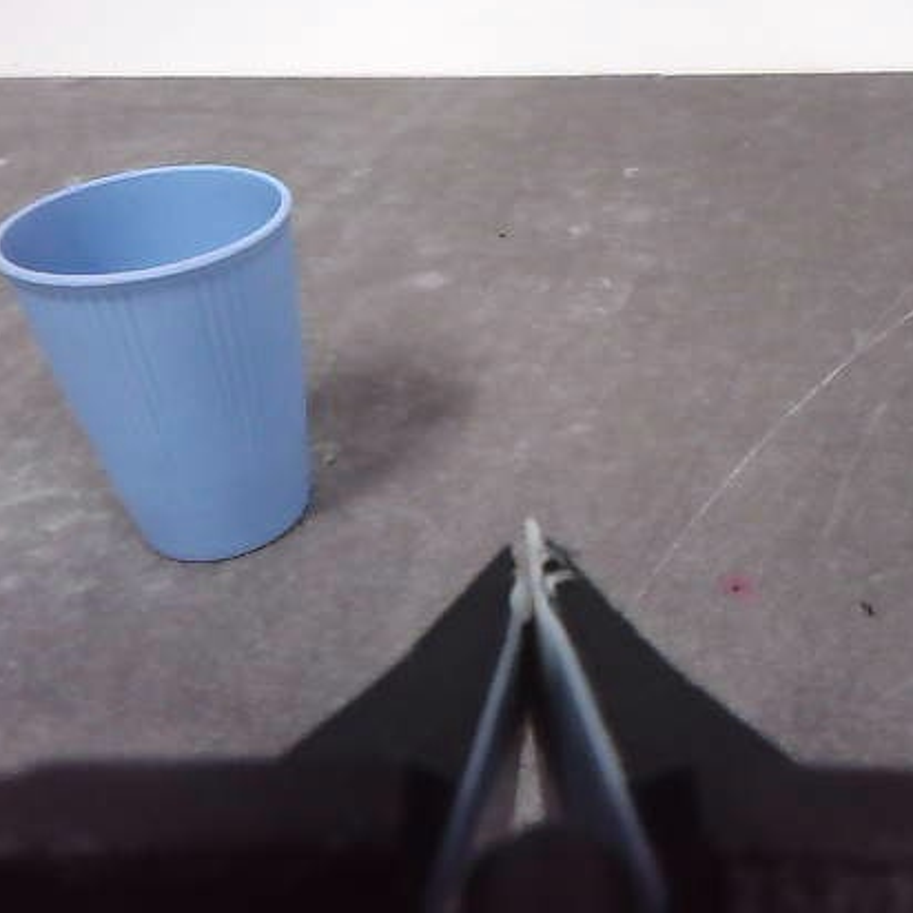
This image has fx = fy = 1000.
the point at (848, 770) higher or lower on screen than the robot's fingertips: lower
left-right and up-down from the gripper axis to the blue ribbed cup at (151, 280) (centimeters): 9.7 left / 0.3 up
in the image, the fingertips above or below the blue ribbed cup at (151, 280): below
